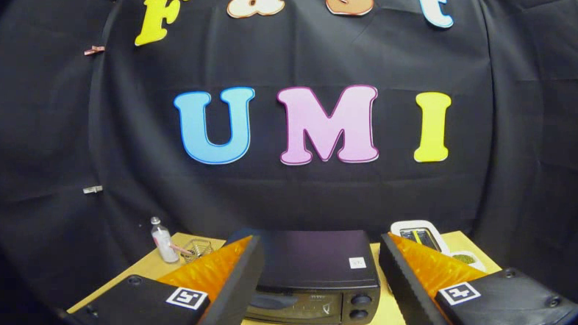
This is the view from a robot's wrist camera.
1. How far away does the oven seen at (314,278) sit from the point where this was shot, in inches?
14.6in.
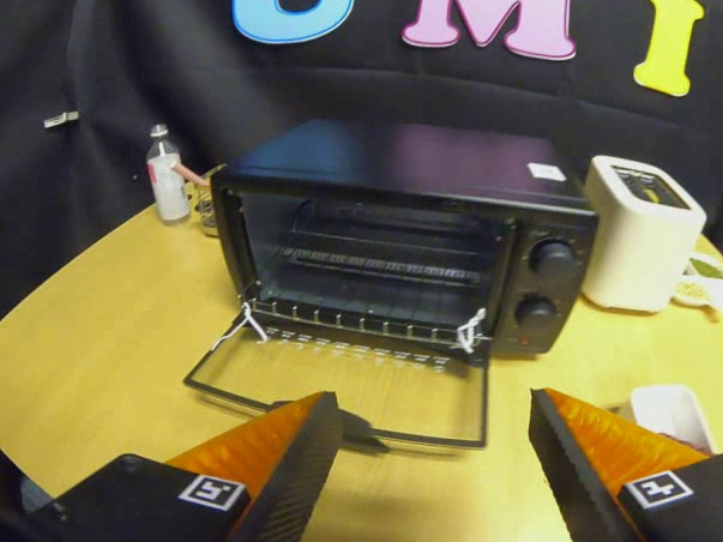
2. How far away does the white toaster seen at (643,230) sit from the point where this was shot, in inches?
13.9in.
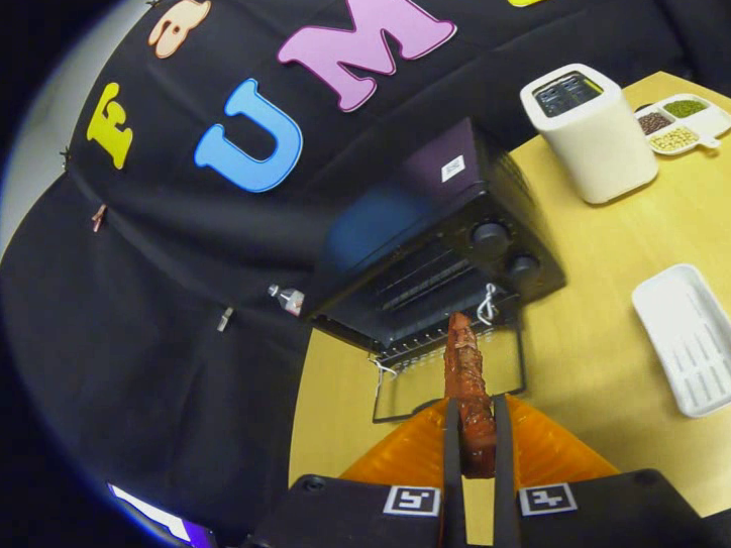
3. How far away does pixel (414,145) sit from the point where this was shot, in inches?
30.0in.
